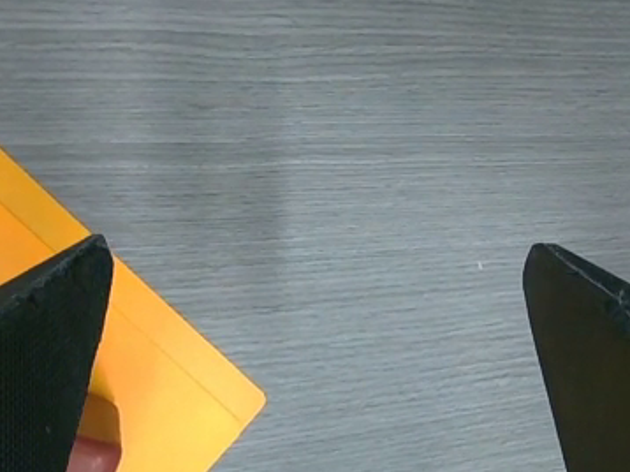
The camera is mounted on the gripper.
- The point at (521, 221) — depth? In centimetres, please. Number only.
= 33.1
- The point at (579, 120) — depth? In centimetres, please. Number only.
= 33.7
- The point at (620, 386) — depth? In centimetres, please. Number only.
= 10.4
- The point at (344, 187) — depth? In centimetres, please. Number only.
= 30.4
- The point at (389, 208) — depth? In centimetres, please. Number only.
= 31.1
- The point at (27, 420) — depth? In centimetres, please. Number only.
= 11.1
